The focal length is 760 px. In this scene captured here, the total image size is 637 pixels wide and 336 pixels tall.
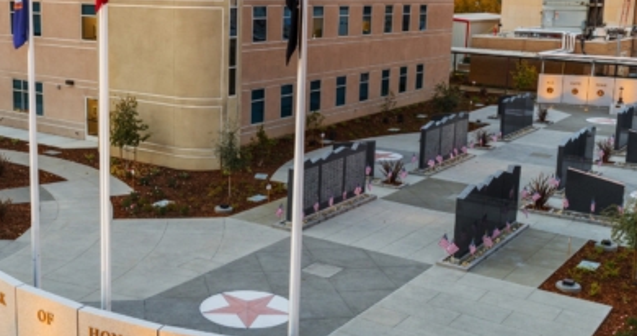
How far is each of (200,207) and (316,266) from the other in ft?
19.1

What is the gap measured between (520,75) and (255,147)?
26.6 metres

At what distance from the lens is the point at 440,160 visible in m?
29.8

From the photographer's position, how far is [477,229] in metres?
19.9

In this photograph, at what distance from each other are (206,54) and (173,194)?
228 inches

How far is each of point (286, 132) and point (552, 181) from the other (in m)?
12.2

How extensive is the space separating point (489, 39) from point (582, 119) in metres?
15.8

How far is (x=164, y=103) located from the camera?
28054 mm

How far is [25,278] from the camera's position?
17269 mm

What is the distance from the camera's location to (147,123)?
1123 inches

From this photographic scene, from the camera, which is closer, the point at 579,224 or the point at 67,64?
the point at 579,224

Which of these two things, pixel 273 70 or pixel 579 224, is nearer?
pixel 579 224

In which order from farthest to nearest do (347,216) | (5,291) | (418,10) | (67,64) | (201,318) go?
(418,10)
(67,64)
(347,216)
(201,318)
(5,291)

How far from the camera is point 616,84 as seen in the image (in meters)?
46.8

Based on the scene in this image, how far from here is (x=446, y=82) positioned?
157 ft

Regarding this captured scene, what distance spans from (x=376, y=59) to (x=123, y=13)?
1606 cm

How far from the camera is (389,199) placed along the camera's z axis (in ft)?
82.3

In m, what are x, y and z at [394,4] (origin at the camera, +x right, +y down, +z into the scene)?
(4.04, -8.84, 40.94)

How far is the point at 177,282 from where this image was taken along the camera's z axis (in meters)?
17.2

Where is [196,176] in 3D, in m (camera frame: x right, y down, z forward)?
(-4.36, 0.32, 26.89)

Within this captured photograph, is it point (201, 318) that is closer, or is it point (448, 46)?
point (201, 318)

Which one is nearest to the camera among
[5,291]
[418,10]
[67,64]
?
[5,291]

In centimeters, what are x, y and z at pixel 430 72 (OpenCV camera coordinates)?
(670, -580, 4645)
